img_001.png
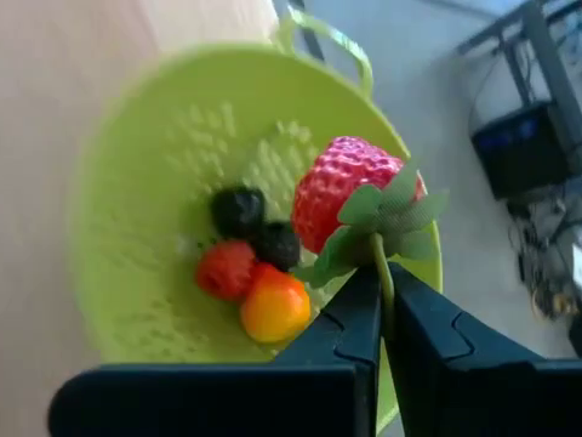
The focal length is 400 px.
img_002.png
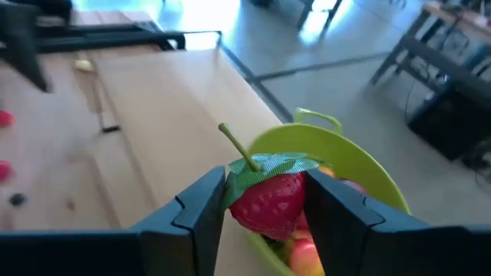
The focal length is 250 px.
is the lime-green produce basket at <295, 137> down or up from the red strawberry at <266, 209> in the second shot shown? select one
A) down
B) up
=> B
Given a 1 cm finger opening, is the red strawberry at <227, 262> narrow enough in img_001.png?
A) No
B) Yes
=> A
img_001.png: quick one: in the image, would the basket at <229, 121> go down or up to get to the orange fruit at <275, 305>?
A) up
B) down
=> B
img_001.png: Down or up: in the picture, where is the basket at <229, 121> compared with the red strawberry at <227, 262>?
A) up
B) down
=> A
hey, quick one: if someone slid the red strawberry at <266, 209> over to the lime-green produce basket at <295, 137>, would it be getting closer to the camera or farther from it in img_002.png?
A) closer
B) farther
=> B
